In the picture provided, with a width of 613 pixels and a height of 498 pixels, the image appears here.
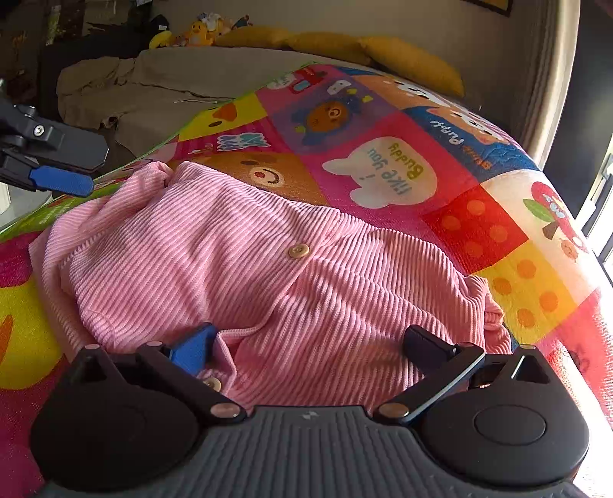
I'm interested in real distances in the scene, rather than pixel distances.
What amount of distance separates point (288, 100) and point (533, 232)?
520 millimetres

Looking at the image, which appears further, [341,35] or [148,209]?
[341,35]

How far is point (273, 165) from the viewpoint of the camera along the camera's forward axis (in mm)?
364

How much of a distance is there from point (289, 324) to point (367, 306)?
39mm

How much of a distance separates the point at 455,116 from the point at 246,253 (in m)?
0.450

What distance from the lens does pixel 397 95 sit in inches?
17.34

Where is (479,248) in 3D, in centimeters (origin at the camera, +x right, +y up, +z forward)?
(18.5, 1.2, 27.1)

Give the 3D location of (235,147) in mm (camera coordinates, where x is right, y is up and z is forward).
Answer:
(-127, 194, 456)

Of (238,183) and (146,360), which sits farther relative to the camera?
(238,183)

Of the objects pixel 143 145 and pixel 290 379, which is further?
pixel 143 145

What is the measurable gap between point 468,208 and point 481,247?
0.177 ft

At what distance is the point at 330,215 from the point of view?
0.207 m

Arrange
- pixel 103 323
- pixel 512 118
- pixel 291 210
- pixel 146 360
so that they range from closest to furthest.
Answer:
pixel 146 360 → pixel 103 323 → pixel 291 210 → pixel 512 118

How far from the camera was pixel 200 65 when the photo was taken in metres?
1.240

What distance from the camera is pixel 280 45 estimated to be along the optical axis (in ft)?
3.424

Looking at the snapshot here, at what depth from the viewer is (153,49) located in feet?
4.543

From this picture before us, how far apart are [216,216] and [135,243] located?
0.188ft

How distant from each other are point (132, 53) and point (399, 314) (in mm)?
2534

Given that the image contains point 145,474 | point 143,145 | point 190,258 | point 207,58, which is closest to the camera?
point 145,474

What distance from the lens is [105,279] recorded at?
4.84 inches

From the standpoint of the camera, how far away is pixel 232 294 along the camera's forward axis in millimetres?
145

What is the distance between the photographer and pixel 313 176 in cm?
36.9

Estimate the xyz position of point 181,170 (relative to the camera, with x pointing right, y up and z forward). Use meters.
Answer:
(-0.103, 0.072, 0.206)
